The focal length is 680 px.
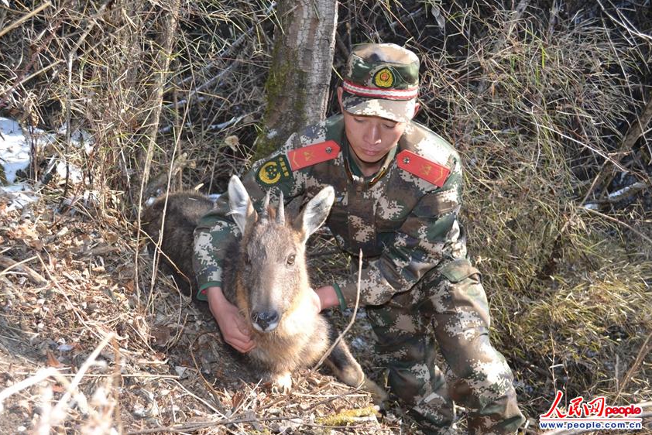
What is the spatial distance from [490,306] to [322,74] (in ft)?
8.69

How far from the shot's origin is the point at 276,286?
183 inches

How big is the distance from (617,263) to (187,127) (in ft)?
15.1

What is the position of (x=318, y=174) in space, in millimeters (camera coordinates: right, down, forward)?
(-59, -343, 5403)

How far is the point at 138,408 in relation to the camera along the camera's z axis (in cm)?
428

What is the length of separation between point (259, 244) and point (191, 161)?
84.2 inches

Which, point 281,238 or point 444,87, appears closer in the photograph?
point 281,238

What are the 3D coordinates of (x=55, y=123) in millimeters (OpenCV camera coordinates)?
(-2292, -797, 5727)

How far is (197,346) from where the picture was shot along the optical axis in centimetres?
525

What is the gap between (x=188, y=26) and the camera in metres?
6.25

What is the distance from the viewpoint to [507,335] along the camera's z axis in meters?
6.41

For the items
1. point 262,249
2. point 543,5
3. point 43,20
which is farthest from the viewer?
point 543,5

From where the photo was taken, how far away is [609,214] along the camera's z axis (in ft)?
24.5

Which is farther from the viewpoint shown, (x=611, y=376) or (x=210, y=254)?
(x=611, y=376)

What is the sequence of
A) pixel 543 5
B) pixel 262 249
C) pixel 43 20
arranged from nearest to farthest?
pixel 262 249
pixel 43 20
pixel 543 5

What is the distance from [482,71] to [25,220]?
4.24m

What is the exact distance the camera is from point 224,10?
5931 millimetres

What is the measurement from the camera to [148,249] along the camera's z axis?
602 cm

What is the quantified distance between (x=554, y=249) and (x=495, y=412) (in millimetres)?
2108

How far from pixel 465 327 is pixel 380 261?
2.83 feet

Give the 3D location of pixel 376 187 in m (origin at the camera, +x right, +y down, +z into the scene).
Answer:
(0.40, -0.23, 5.30)

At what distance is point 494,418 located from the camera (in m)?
5.13

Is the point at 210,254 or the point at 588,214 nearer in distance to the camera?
the point at 210,254
